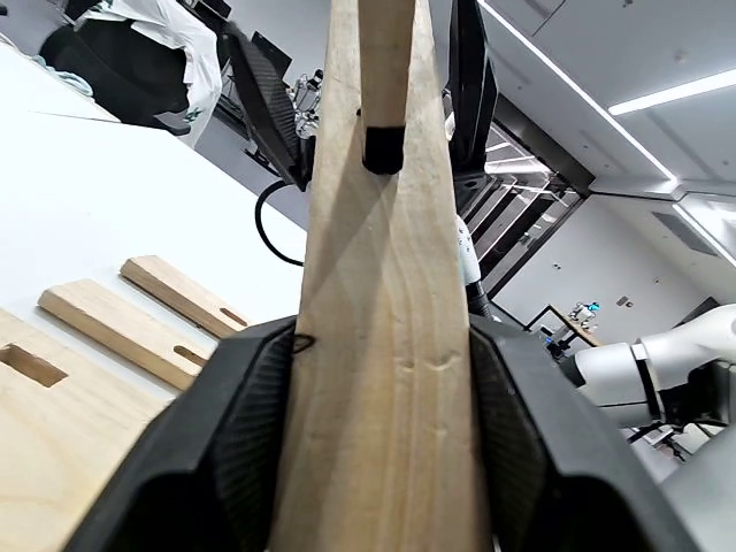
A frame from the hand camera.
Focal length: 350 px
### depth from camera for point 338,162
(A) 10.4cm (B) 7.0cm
A

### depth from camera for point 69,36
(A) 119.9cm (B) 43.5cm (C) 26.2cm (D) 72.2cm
A

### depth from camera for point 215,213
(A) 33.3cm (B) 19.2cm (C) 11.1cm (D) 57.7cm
D

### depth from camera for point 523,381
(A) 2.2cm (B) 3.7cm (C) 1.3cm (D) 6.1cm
D

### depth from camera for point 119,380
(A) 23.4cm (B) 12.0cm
A

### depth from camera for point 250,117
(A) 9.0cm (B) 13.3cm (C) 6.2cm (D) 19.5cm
B

